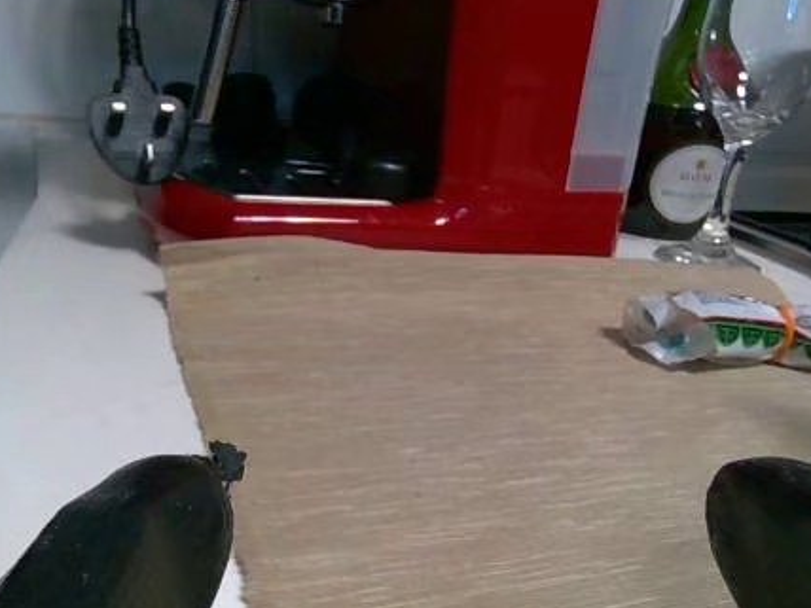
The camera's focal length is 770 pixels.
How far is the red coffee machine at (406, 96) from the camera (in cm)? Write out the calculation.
Actual size ≈ 22.5 cm
Edges: (194, 89), (642, 104)
Size in the image = sqrt((642 - 194)^2 + (104 - 89)^2) = 448 px
Distance = focal length * actual size / size in the image = 770 * 22.5 / 448 = 38.7 cm
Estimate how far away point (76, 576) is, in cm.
6.7
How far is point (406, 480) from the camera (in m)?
0.22
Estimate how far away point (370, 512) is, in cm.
20.4
